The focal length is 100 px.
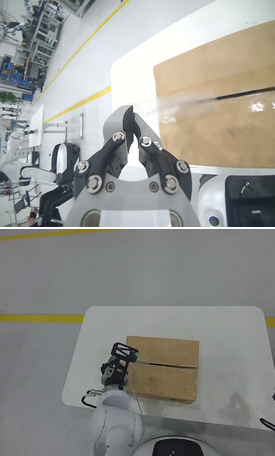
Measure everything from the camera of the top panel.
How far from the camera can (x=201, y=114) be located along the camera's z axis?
0.198 m

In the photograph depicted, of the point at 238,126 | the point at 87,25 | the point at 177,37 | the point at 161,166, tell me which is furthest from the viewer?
the point at 87,25

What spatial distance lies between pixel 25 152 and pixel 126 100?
17.177 feet

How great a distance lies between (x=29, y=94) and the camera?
4759mm

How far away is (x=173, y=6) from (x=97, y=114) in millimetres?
1754

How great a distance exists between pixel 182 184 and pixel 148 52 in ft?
1.781

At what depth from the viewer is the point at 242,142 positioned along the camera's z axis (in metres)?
0.154

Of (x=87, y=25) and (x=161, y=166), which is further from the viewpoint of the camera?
(x=87, y=25)

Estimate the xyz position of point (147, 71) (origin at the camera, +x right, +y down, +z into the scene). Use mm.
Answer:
(64, -200, 477)

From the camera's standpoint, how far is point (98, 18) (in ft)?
6.844

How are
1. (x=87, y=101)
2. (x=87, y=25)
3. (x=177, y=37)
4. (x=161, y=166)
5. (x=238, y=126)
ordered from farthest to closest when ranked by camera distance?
(x=87, y=25) → (x=87, y=101) → (x=177, y=37) → (x=238, y=126) → (x=161, y=166)

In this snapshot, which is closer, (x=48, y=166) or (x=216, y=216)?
(x=216, y=216)

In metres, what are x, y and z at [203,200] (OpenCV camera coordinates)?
(0.379, 0.466, 0.519)

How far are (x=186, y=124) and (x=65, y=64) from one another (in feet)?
11.895

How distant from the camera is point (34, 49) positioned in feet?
11.644

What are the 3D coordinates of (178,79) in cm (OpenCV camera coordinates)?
(10.2, -8.0, 23.0)

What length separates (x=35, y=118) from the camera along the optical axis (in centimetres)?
169.4

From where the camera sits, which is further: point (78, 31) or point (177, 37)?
point (78, 31)

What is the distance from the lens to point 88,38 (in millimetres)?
2213

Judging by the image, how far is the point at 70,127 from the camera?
7.148ft

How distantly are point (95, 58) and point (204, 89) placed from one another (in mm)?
2179

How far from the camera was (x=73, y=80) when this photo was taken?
2.366m

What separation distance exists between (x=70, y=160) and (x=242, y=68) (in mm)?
2118
